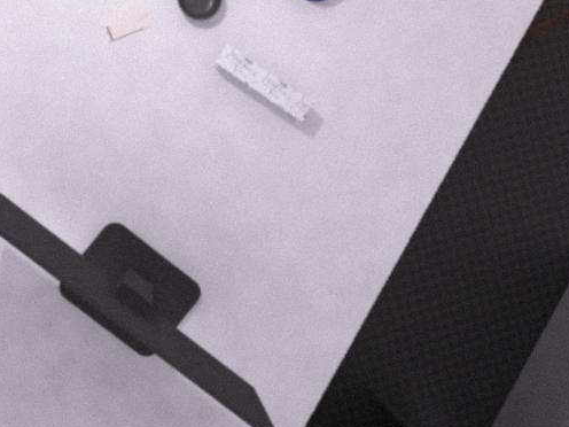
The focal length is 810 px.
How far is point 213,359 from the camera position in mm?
1405

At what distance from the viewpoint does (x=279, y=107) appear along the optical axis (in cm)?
151.2

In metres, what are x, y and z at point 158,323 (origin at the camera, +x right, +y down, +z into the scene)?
(-0.206, 0.180, 1.326)

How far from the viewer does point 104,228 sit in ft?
4.877

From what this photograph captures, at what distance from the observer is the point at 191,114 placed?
1517 mm

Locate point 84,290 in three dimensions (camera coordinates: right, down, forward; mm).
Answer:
(-268, 104, 1085)

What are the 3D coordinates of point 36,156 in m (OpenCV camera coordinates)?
(-0.451, -0.103, 1.476)

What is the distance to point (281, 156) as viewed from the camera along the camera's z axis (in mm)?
1545

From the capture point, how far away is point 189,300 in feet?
4.962

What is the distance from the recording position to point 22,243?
1072mm

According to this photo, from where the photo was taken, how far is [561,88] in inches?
102.49

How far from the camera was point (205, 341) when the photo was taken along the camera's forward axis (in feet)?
5.013
